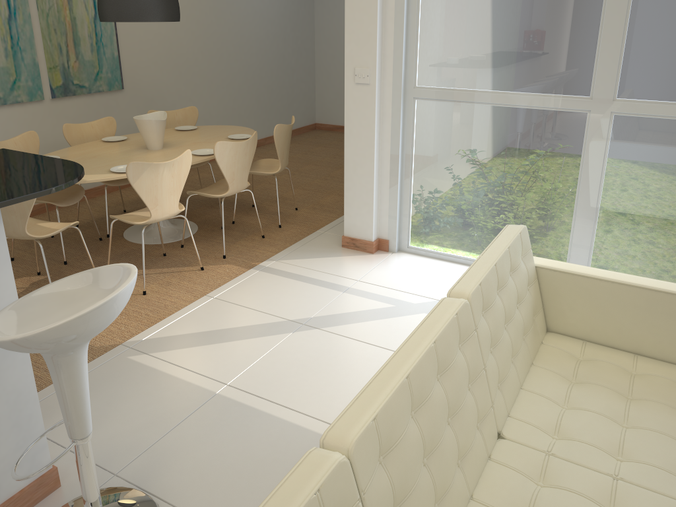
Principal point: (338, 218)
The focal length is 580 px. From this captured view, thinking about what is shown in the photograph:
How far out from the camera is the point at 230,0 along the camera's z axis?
7.22 metres

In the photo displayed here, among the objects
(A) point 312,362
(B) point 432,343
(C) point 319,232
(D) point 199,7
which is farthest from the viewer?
(D) point 199,7

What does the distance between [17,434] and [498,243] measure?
1.91 meters

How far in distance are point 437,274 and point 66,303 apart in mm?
2799

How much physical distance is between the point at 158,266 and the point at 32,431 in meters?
2.21

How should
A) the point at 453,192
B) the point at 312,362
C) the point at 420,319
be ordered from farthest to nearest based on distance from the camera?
1. the point at 453,192
2. the point at 420,319
3. the point at 312,362

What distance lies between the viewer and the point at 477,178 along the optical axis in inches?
162

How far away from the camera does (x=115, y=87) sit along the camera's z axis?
5938mm

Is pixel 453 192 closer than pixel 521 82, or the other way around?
pixel 521 82

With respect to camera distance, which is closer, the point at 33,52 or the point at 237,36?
the point at 33,52

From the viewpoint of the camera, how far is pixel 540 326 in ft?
8.13

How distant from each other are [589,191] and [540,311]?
1.57 meters

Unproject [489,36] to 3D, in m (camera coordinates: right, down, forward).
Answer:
(0.99, -1.19, 3.80)

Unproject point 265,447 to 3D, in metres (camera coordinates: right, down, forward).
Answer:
(-0.31, 0.98, 2.51)

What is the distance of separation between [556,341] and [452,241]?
6.27ft

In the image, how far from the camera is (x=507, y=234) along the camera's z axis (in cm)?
236

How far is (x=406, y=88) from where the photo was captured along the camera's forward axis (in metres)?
4.17

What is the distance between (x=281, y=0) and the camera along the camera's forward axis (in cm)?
811

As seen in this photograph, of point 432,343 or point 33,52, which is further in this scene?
point 33,52

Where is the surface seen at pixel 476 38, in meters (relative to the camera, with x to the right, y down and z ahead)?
(0.91, -1.19, 3.84)

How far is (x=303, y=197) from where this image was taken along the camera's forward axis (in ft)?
19.5

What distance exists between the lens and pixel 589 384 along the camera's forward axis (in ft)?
7.24

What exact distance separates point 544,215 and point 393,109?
1.28 metres
